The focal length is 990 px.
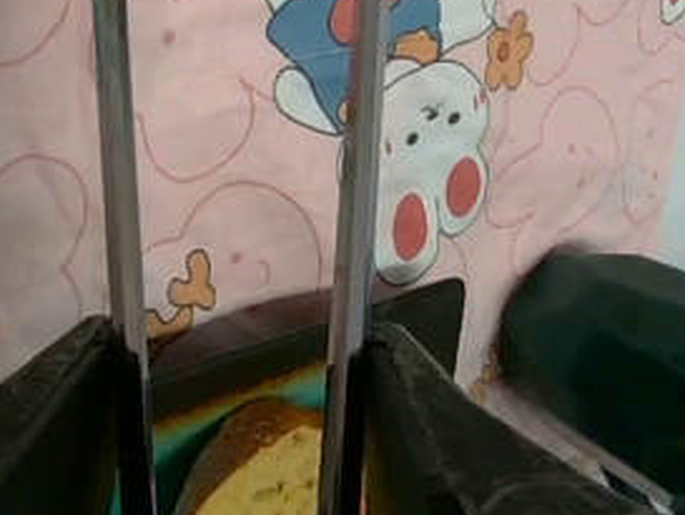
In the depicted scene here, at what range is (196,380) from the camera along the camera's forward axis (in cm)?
25.8

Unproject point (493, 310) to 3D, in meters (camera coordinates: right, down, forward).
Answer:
(0.057, 0.020, 0.380)

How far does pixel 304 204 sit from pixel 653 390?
13.8 centimetres

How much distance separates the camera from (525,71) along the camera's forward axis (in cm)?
34.4

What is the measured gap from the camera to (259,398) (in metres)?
0.28

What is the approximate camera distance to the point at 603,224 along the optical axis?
0.42m

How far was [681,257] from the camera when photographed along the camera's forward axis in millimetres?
478

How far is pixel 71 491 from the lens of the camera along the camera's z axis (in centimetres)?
12.0

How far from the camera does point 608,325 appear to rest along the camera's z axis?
1.175 ft

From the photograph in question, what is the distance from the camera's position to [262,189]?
0.28 m

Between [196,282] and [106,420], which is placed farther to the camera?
[196,282]

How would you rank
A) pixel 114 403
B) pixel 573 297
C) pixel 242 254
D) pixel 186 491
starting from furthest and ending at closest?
pixel 573 297 → pixel 242 254 → pixel 186 491 → pixel 114 403

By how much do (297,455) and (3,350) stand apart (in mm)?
86

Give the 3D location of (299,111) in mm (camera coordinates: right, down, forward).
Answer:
(-12, -41, 280)

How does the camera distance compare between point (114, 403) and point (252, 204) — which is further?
point (252, 204)

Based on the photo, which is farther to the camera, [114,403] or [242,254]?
[242,254]

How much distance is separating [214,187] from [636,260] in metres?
0.19

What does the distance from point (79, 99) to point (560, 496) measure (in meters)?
0.18

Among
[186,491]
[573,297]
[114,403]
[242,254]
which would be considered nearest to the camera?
[114,403]

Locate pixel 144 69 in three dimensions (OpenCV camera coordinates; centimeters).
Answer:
(-4.9, -4.7, 24.0)

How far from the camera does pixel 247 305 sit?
0.959ft

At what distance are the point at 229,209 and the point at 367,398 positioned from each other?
0.14 m

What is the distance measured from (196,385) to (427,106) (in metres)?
0.12
